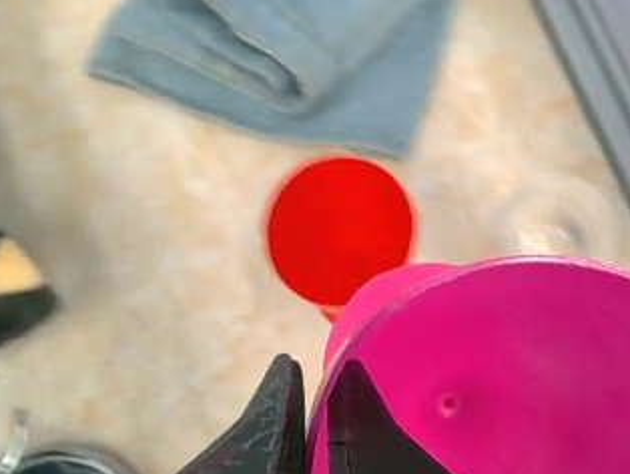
Looking through the camera, the surface at (243,121) is about 24 inches away.
Of the surface at (131,400) and the surface at (384,462), the camera is farther from the surface at (131,400).
By my estimate, the surface at (171,99) is 25 inches from the camera.
The distance between the camera and the surface at (213,83) comes out to 25 inches.
From the viewpoint of this photo, the surface at (418,33) is 24 inches away.
The surface at (281,67) appears at a camera distance of 23 inches.
